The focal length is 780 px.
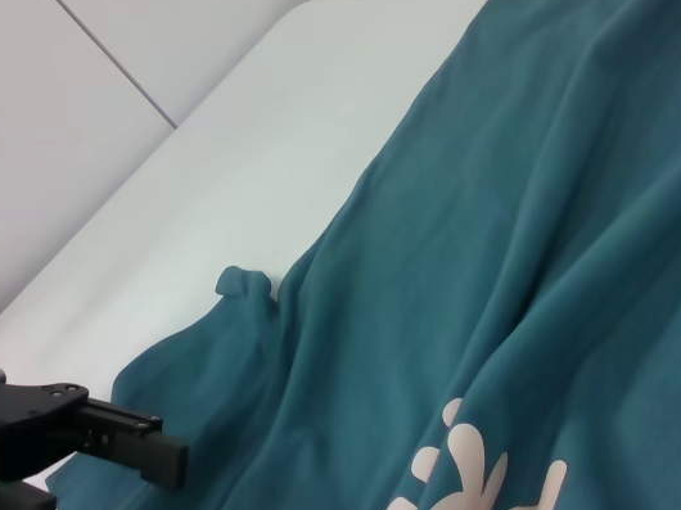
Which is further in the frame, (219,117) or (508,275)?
(219,117)

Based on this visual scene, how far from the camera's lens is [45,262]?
743mm

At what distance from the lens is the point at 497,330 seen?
12.06 inches

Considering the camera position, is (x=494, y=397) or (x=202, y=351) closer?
(x=494, y=397)

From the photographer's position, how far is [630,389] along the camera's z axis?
264 millimetres

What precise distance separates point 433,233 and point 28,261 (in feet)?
1.600

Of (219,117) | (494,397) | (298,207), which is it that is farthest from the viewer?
(219,117)

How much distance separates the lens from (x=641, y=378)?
26.5 cm

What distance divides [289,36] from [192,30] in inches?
4.01

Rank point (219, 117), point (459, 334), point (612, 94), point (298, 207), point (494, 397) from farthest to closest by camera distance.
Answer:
1. point (219, 117)
2. point (298, 207)
3. point (612, 94)
4. point (459, 334)
5. point (494, 397)

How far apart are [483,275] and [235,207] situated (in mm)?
285

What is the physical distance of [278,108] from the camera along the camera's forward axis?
648mm

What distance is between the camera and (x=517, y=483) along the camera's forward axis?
0.263m

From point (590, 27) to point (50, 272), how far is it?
1.682 feet

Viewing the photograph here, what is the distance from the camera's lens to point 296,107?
62.4cm

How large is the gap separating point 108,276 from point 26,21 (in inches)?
9.99

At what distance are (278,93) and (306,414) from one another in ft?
1.269

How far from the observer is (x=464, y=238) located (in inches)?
14.62

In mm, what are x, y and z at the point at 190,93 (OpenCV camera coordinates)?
(-151, -163, 787)

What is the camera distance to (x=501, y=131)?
0.415 m

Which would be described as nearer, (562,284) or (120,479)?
(562,284)

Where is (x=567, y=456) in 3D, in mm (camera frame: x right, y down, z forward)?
(74, 66, 258)

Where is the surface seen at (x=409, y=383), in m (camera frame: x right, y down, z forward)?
(0.029, 0.054, 0.323)
